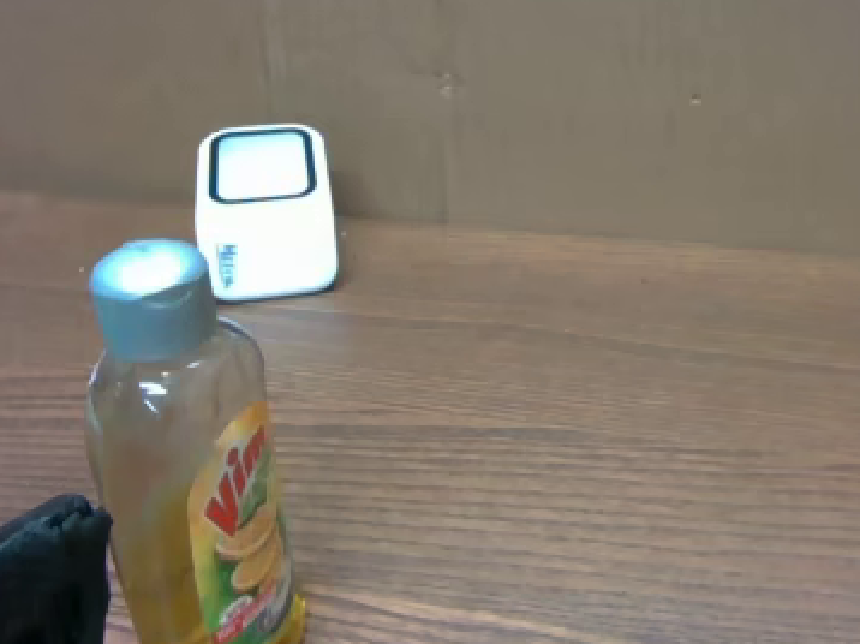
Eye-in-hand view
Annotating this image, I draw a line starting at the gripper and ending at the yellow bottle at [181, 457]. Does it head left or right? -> left
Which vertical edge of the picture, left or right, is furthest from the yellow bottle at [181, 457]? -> right
